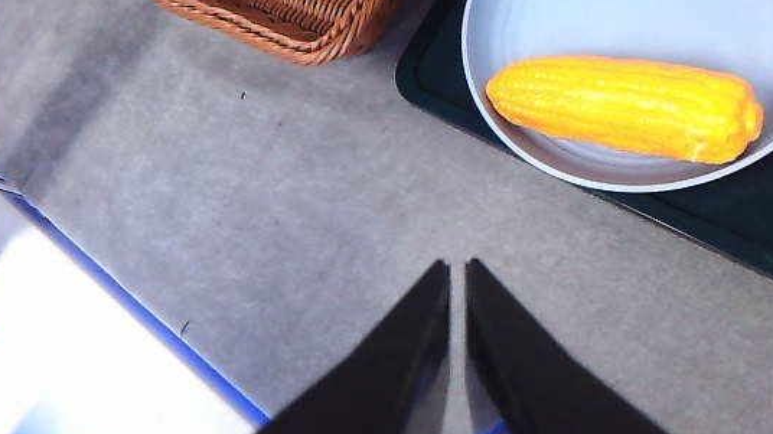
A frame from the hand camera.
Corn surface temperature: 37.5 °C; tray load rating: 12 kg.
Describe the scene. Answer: A yellow ear of corn lies in a pale grey round dish on a dark tray at the upper right. Part of a brown wicker basket is at the top, and a blue edge with a bright white area beyond it is at the lower left. Two dark gripper fingers reach in from the bottom over the grey surface.
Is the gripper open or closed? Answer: The gripper looks nearly closed, with a narrow gap between its fingers.
What is the true length of the corn at column 622, row 107, not its size in pixels? A rough figure will do. Answer: Around 13 cm
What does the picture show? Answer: A robot gripper's view of a grey surface with a yellow ear of corn on a round plate, next to part of a wicker basket.
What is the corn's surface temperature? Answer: 37.5 °C
Before I do anything, I need to know how wide the corn at column 622, row 107 is. A rough figure will do. Answer: Around 4 cm
